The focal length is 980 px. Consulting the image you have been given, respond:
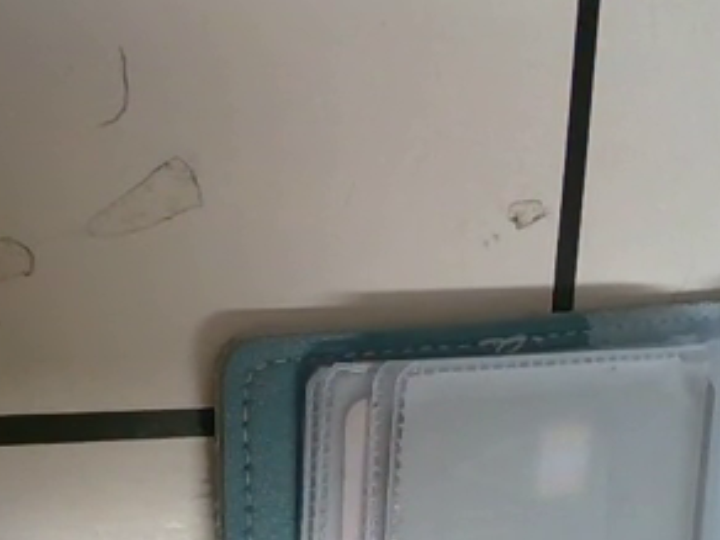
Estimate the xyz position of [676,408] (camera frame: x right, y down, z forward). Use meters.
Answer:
(0.049, 0.021, 0.153)

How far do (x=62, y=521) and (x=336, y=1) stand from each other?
3.07 inches

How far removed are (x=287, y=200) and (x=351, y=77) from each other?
0.063 ft

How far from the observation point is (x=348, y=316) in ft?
0.45

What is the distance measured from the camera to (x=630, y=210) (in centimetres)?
15.6

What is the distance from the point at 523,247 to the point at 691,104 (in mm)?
38

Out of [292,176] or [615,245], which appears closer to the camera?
[292,176]

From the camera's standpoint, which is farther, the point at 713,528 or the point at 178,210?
the point at 713,528

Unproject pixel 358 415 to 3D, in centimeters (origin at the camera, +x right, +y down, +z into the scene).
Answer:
(0.0, 2.0, 13.3)

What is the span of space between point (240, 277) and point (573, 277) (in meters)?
0.05

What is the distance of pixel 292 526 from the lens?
132 millimetres

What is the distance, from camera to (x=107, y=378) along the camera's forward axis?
0.410ft

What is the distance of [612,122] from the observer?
15.3cm

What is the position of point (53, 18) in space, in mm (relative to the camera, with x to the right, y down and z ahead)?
(-37, -31, 117)

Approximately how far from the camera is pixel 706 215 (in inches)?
6.40

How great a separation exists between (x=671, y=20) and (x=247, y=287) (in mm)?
80

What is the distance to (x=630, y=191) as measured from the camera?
15.6cm

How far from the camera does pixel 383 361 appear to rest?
13.3 centimetres

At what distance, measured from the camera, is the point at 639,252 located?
0.16 meters

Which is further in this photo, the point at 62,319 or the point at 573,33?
the point at 573,33
